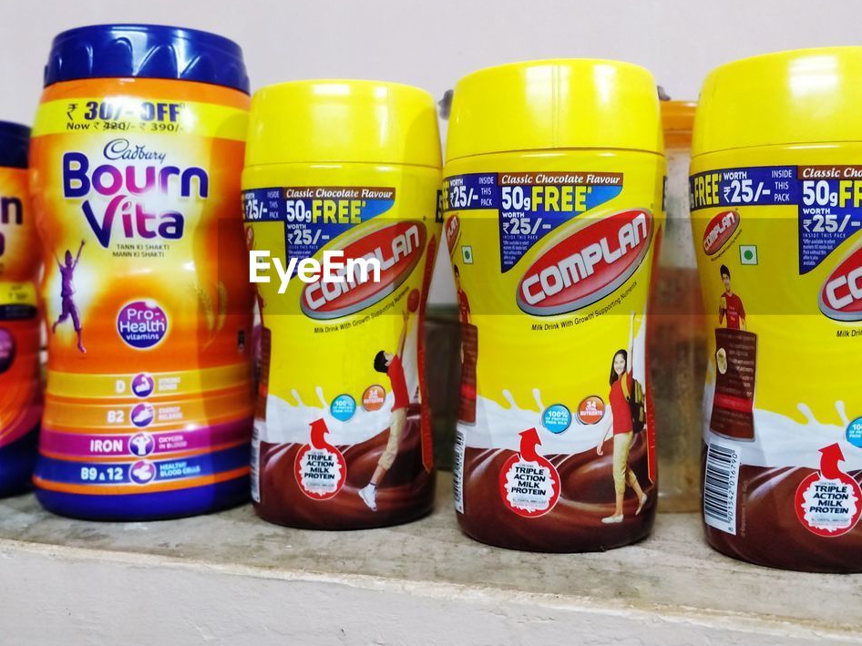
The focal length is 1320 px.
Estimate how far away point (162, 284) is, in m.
0.580
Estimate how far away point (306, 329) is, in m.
0.559
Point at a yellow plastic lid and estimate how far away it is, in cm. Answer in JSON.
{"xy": [818, 100], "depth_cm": 48.8}
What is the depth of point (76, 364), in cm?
58.4
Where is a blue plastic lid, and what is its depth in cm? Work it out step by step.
Location: (145, 56)
Opposite edges: (51, 52), (242, 58)
Size in the image = sqrt((242 - 51)^2 + (58 - 52)^2) = 191 px
True size: about 8.4 cm
Depth = focal length * true size / size in the image = 1320 * 8.4 / 191 = 58.1 cm
